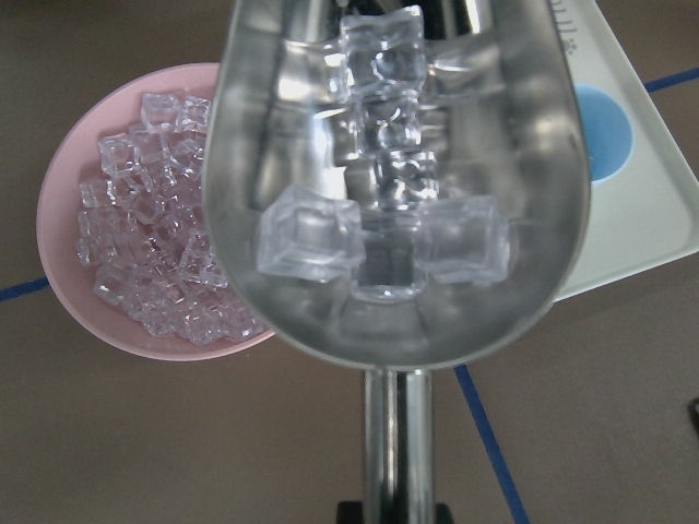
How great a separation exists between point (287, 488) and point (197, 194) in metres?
0.221

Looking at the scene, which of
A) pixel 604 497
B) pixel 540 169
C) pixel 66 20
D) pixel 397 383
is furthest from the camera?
pixel 66 20

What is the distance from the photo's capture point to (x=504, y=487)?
0.361 m

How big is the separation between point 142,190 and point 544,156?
304 millimetres

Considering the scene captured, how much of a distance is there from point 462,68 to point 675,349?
341 mm

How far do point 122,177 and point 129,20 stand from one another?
199 millimetres

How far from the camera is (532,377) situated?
381mm

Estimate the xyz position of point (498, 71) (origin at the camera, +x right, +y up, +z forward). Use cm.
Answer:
(4.3, 5.5, 14.7)

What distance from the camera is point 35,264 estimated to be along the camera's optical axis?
406mm

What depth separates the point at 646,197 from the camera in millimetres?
415

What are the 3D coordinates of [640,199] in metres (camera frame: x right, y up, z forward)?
(0.238, 0.050, 0.414)

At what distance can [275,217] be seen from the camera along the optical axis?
0.132 metres

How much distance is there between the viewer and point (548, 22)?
142 millimetres

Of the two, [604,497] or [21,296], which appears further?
[21,296]

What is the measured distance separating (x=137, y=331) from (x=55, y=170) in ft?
0.390

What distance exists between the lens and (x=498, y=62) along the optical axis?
147mm

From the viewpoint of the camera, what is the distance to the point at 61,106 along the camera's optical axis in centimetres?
44.2

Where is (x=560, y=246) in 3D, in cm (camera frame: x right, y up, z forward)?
(5.3, 0.4, 12.8)

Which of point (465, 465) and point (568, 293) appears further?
point (568, 293)

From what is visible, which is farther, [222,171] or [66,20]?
[66,20]

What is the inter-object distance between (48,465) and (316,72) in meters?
0.364

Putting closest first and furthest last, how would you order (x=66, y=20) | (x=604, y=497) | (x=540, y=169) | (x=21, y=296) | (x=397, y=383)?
(x=397, y=383)
(x=540, y=169)
(x=604, y=497)
(x=21, y=296)
(x=66, y=20)

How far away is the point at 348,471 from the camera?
0.365 meters
